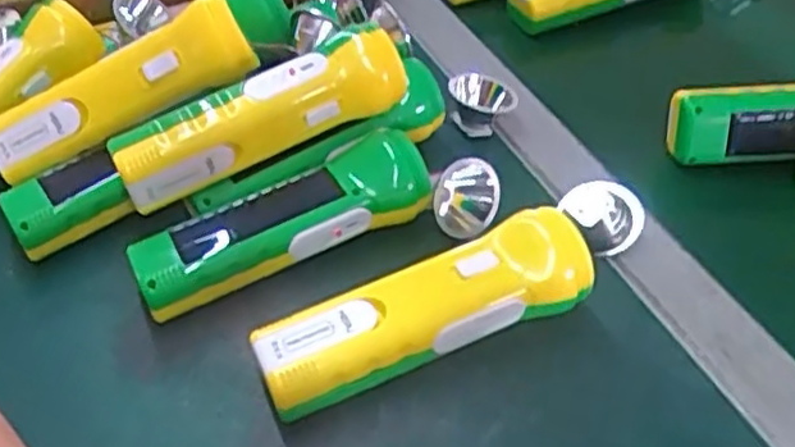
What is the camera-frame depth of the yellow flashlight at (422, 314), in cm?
38.5
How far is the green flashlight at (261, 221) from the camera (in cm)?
44.1
